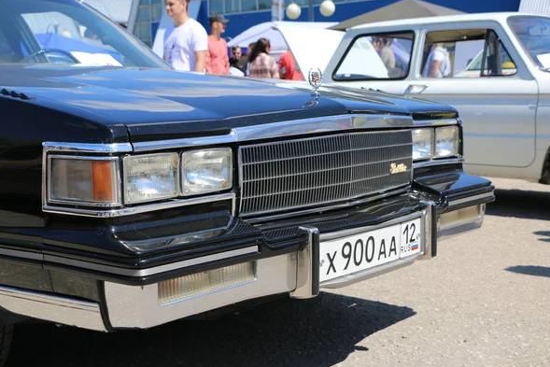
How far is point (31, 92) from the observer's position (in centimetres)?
258

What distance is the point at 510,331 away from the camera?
11.5ft

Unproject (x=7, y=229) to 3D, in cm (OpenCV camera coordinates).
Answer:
(-88, 15, 243)

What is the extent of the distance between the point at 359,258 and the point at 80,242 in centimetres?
114

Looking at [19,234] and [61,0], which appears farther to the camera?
[61,0]

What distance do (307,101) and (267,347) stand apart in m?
1.12

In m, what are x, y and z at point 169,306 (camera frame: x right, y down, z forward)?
(-0.33, 0.38, 2.30)

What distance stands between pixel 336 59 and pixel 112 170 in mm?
5445

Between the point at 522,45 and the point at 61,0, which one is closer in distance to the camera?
the point at 61,0

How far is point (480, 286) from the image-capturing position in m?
4.29

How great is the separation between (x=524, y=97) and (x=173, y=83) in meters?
4.22

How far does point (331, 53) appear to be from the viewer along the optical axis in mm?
13346

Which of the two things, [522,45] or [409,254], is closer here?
[409,254]

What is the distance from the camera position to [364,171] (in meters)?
3.16

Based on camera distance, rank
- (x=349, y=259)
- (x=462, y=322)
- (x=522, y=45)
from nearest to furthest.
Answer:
(x=349, y=259), (x=462, y=322), (x=522, y=45)

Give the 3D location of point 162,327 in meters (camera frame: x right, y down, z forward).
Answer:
(-0.54, 0.69, 3.55)

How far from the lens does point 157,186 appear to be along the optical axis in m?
2.42

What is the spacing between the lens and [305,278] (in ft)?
8.76

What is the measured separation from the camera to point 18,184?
7.91 ft

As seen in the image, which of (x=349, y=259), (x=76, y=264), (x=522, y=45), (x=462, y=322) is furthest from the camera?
(x=522, y=45)

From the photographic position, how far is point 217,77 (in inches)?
136

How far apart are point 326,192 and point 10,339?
1317 mm

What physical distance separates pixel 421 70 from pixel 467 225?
3730 mm
